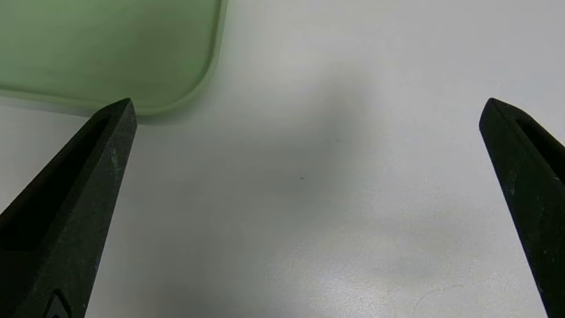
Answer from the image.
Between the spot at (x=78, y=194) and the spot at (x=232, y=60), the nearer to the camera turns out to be the spot at (x=78, y=194).
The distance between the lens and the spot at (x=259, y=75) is 0.228 m.
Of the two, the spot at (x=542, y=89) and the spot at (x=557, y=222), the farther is the spot at (x=542, y=89).
